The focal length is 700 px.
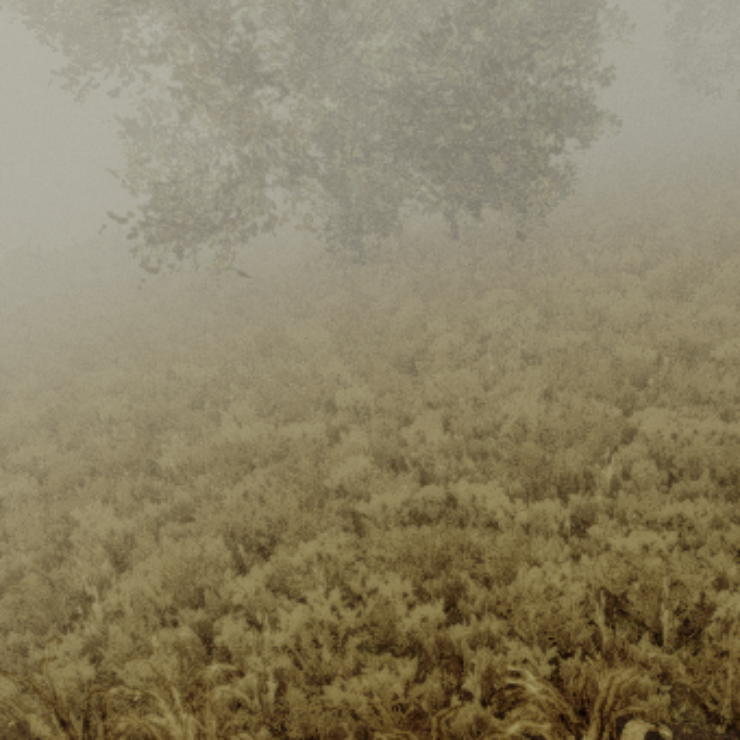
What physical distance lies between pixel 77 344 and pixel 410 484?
1155cm

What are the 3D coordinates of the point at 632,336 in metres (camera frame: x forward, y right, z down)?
(10.82, 4.13, -0.48)

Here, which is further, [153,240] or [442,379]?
[153,240]

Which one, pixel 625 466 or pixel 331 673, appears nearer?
pixel 331 673

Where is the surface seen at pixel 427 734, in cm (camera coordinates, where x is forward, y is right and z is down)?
(455, 41, 257)

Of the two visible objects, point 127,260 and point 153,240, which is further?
point 127,260

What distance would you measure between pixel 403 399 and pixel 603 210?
15.8 meters

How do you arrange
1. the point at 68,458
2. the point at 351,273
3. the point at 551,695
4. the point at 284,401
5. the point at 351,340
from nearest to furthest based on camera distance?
the point at 551,695, the point at 68,458, the point at 284,401, the point at 351,340, the point at 351,273

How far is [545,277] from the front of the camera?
598 inches

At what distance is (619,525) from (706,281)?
9.07 m

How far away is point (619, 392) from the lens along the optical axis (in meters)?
8.90

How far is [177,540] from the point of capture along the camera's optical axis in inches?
308

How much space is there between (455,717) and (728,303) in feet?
32.2

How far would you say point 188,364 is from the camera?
13.7 metres

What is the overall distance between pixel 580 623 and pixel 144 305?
17764 millimetres

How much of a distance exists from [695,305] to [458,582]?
856 centimetres

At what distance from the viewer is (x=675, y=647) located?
489 centimetres

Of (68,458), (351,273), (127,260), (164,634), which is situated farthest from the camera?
(127,260)

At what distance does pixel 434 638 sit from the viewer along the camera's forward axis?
5189 mm

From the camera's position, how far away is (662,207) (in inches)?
879
